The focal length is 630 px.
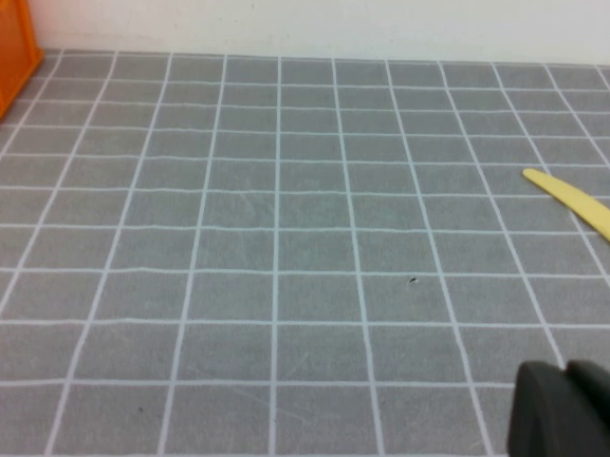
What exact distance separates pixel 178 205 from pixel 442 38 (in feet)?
0.998

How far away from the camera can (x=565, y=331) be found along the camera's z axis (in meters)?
0.341

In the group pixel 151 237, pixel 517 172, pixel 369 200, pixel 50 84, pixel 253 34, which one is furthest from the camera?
pixel 253 34

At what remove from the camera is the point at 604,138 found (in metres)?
0.493

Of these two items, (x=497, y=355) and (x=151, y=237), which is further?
(x=151, y=237)

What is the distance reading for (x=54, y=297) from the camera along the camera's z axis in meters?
0.346

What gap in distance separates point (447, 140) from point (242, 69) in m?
0.197

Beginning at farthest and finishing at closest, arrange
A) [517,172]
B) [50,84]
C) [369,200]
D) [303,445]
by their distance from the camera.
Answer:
[50,84] → [517,172] → [369,200] → [303,445]

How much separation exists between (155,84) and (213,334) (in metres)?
0.282

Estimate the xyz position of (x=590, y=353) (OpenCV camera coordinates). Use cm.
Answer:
(14.7, 6.5, 33.1)

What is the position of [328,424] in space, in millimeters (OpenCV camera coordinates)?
(11, 91, 291)

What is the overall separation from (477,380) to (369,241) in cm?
11.2

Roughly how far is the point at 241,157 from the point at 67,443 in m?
0.238

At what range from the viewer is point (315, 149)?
0.469m

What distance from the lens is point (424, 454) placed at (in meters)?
0.282

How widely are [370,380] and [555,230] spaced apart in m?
0.175

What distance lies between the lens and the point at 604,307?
356mm

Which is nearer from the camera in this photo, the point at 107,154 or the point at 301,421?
the point at 301,421

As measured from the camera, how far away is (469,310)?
349 mm

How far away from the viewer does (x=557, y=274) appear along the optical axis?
375 millimetres

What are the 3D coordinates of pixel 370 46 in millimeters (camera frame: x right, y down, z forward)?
(59, -165, 581)

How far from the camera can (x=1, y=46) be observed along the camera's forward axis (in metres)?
0.476
